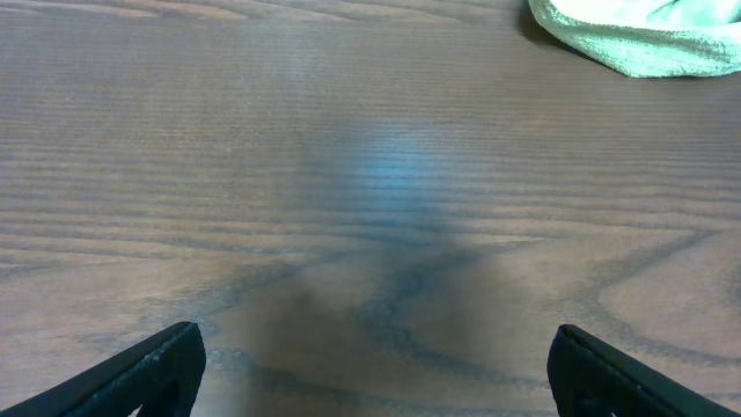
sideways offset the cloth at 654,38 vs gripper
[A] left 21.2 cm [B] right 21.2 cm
[B]
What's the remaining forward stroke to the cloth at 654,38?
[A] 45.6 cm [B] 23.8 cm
[B]
